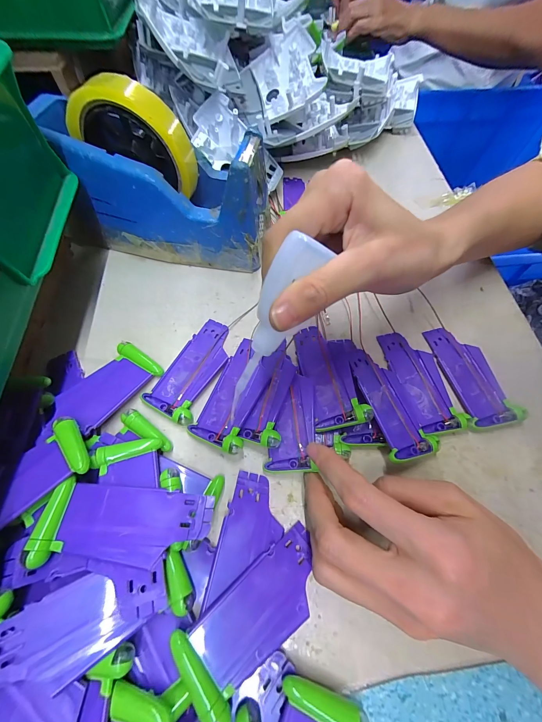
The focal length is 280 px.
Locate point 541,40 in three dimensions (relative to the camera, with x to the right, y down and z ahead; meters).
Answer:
(0.441, -0.524, 0.457)

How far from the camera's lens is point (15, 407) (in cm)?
19.1

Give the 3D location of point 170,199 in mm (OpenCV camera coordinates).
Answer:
(-81, -131, 227)

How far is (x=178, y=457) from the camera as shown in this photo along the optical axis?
20.1cm

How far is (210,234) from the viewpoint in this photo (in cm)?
24.8

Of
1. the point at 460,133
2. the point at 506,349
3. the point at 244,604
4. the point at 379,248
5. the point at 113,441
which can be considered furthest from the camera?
the point at 460,133

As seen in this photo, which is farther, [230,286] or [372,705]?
[230,286]

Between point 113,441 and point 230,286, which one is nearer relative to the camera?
point 113,441

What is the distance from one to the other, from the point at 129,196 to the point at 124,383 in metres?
0.153

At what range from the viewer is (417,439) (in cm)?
20.1

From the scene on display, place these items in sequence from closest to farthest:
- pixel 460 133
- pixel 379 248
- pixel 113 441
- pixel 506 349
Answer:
pixel 379 248, pixel 113 441, pixel 506 349, pixel 460 133

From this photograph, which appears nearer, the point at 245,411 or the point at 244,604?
the point at 244,604

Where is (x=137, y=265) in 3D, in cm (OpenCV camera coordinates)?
(-13.3, -9.5, 27.8)

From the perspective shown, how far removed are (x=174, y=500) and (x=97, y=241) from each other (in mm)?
262

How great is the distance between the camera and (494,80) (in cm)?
60.5

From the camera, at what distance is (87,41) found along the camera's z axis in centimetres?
27.9

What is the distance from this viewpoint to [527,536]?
0.183 meters

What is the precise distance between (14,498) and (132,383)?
0.092 m

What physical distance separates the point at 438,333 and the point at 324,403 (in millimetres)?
129

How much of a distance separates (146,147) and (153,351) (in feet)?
0.541

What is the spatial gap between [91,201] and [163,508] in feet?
0.841

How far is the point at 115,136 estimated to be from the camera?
0.740 feet

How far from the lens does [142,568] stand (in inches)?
5.77
